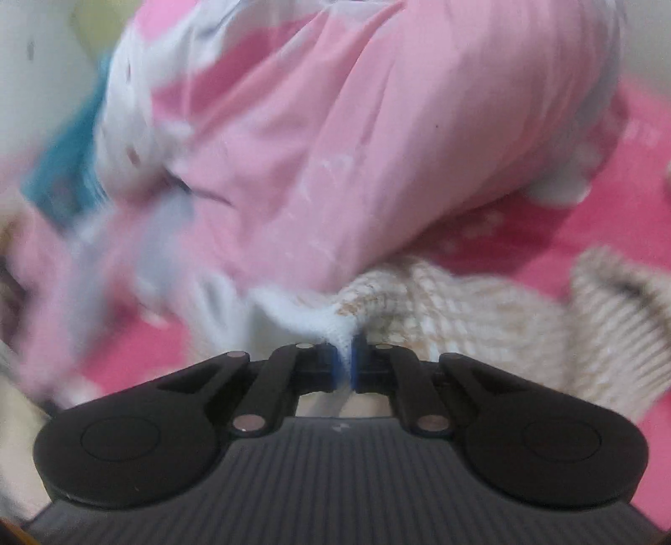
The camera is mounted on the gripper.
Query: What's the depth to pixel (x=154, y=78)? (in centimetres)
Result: 32.3 centimetres or so.
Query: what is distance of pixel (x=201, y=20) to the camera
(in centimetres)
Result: Estimated at 28.5 centimetres.
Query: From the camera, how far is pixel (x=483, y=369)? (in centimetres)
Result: It's about 7.8 centimetres away.
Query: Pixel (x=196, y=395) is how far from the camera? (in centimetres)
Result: I'd say 6.2 centimetres.
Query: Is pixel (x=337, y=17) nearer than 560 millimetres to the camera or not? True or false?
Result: True.
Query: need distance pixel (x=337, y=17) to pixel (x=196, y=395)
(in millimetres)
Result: Estimated: 334 millimetres.
